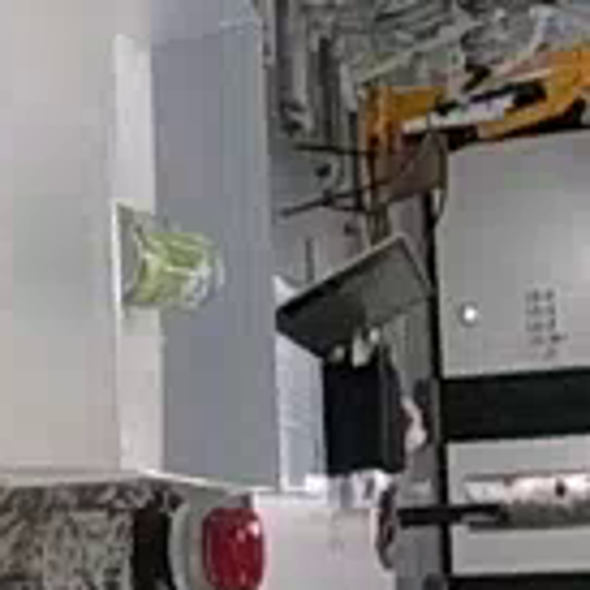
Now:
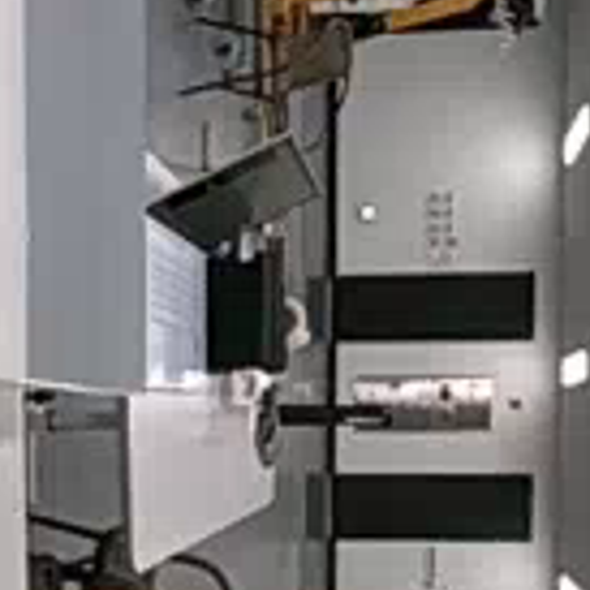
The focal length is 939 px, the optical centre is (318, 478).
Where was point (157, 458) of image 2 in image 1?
[281, 563]
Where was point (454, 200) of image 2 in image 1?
[555, 297]
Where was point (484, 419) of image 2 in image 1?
out of view
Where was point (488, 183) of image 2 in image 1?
[589, 278]
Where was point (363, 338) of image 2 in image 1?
[472, 437]
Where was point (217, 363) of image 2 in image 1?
[336, 466]
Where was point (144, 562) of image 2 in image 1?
out of view
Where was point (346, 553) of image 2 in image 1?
out of view
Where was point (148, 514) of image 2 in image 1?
out of view
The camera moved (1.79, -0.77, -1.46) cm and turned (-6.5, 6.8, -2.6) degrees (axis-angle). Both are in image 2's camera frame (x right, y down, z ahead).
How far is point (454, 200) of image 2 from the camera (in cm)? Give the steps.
In image 1: (555, 297)
Lens distortion: small
Corrected for the turn = (555, 297) rotated by (6.5, -6.8, 2.6) degrees = (455, 198)
Disparity in y = 198 - 200 = -2 px, too small to triangulate
Depth ≈ 591.9 cm
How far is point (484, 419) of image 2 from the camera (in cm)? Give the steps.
In image 1: out of view, so can't triangulate
Depth ≈ 597.0 cm
